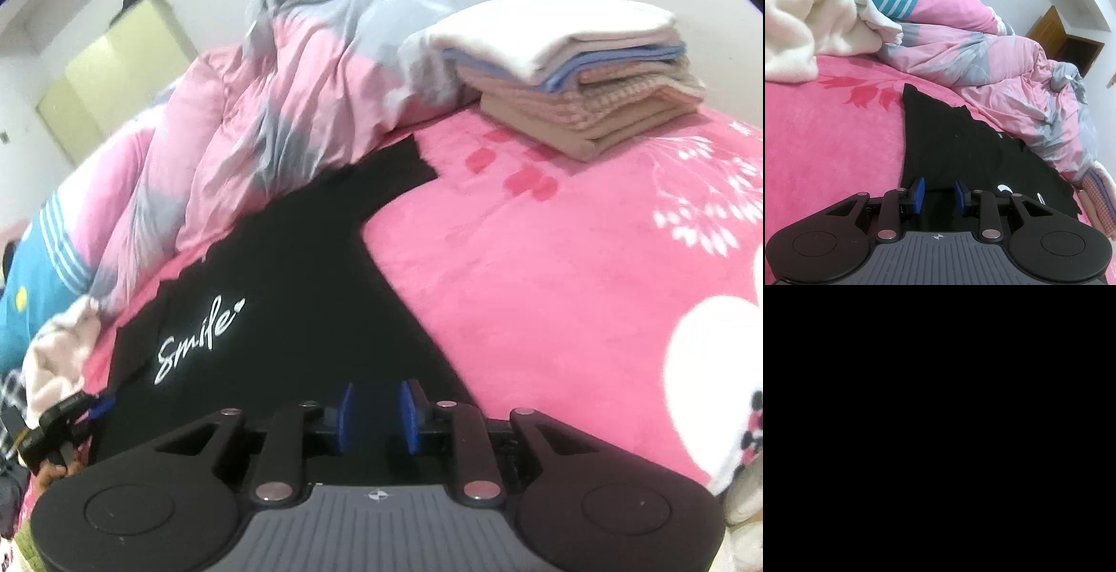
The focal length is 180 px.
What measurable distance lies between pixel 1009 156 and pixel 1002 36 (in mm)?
391

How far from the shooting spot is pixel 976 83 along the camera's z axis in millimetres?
445

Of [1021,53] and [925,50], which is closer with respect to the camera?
[925,50]

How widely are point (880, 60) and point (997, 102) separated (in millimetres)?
315

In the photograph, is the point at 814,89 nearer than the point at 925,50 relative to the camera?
Yes

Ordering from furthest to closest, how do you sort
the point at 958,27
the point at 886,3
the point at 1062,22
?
the point at 1062,22
the point at 958,27
the point at 886,3

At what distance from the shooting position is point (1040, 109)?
48.8 cm

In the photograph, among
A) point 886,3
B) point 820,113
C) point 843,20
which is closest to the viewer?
point 820,113

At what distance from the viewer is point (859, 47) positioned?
0.249m

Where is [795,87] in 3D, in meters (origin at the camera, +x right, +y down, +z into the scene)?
(-0.156, -0.058, 0.134)

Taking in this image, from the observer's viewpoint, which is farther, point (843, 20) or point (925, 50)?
point (925, 50)

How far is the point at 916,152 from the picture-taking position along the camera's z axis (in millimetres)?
173

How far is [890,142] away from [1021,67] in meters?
0.548

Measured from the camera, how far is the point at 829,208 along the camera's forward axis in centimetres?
7.1

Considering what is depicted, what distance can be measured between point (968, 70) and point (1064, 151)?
16.04 inches

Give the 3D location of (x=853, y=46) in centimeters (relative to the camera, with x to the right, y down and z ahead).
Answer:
(-14.7, -16.2, 24.1)

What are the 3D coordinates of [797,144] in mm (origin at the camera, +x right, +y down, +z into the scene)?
(-105, 2, 97)

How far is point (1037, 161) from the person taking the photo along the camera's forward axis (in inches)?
16.56

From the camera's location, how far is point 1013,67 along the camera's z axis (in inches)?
19.50

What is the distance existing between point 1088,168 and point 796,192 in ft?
2.715

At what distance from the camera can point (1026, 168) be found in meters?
0.331

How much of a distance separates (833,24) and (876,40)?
3.69 inches

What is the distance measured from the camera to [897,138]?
0.181 meters
